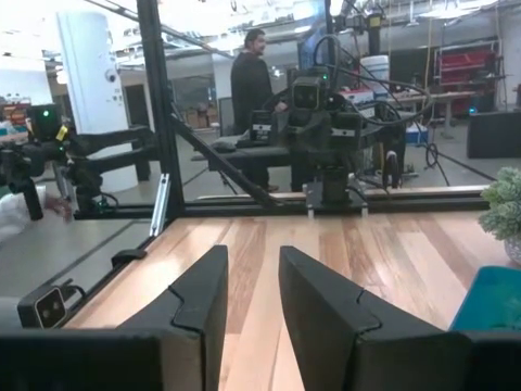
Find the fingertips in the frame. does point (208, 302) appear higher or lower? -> lower
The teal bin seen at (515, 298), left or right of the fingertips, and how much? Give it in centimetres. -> right by 27.4 centimetres
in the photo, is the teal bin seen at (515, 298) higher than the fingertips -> no
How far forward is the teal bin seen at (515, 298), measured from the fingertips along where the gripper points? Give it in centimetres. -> 18.6 centimetres
